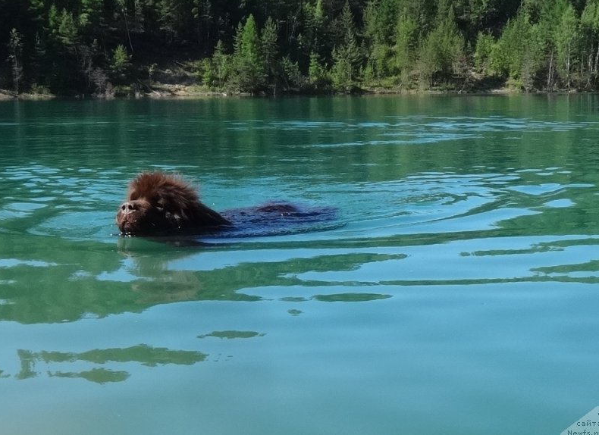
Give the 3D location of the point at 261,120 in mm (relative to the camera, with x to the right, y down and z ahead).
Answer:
(-1802, -4678, 37250)

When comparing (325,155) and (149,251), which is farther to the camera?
(325,155)

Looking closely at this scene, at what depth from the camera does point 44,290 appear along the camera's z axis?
6801 mm

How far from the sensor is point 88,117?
39.3 metres

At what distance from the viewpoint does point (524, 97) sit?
73.1 m

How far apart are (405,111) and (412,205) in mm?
35678

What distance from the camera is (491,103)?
5725 cm

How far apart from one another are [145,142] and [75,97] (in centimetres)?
5897

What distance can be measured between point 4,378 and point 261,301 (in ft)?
7.26

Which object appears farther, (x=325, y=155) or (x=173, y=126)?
(x=173, y=126)

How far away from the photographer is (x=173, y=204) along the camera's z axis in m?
9.31

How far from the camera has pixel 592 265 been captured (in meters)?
7.40

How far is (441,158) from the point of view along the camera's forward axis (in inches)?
726

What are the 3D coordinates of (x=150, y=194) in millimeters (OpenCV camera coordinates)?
(-1761, -273, 9172)

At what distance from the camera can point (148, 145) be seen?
917 inches

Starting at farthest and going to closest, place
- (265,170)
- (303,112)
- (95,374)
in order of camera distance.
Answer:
(303,112)
(265,170)
(95,374)

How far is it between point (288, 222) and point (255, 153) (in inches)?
423

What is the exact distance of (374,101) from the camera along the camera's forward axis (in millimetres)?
64500

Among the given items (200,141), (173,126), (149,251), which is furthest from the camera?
(173,126)

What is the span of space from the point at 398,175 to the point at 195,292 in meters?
9.45

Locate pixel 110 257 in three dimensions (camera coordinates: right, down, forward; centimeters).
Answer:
(-200, 42, 821)

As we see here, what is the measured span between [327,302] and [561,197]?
690cm

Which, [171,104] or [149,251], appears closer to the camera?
[149,251]
